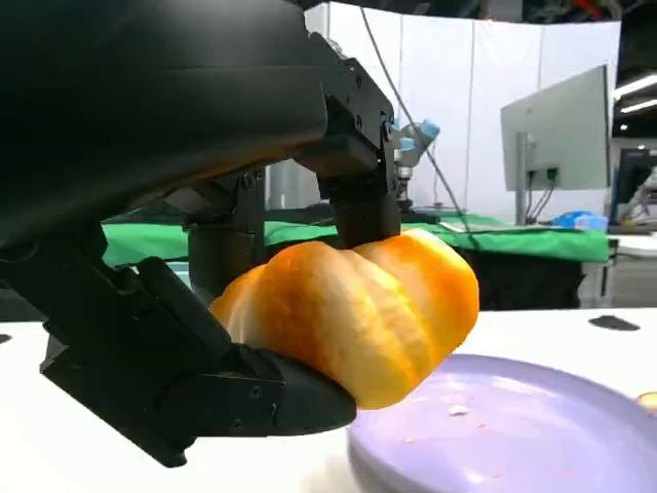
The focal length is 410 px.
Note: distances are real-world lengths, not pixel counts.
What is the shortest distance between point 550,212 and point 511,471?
7.063 feet

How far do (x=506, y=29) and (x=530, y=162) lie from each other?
1.13 meters

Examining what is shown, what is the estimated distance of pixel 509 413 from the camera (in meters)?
0.30

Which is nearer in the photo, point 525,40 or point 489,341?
point 489,341

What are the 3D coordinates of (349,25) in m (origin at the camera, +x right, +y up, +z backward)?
(0.081, 1.171, -2.103)

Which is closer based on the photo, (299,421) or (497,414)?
(299,421)

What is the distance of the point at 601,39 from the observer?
7.188 ft

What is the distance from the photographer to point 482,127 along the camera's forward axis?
2241 millimetres

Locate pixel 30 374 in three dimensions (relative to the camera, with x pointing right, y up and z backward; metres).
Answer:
(-0.281, -0.117, -0.369)

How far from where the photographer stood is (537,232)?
2.984 ft

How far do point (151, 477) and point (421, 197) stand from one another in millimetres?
2085

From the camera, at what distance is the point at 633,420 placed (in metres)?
0.26

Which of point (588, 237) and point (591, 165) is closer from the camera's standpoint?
point (588, 237)

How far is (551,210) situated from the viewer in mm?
2096

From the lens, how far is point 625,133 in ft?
14.56

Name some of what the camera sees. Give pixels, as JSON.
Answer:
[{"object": "bread", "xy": [354, 314]}]

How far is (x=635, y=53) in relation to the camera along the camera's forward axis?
406.6cm

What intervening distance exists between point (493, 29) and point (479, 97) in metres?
0.37
